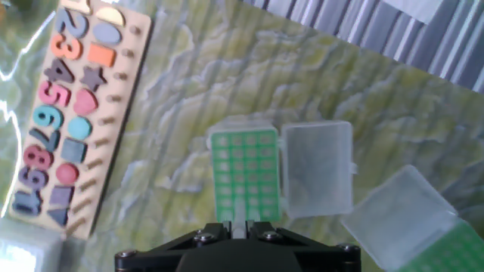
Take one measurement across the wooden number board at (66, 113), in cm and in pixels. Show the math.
True span ~ 14.5 cm
Edge pixels: (33, 105), (120, 128)
Span in the image = sqrt((120 - 33)**2 + (128 - 105)**2) = 90 px
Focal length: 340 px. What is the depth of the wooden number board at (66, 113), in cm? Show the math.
Distance = focal length * true span / span in the image = 340 * 14.5 / 90 = 54.8 cm
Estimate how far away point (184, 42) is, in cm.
54.9
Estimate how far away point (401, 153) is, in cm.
56.9
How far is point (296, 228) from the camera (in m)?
0.599
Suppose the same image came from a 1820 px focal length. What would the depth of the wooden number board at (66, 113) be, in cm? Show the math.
Distance = focal length * true span / span in the image = 1820 * 14.5 / 90 = 293.2 cm
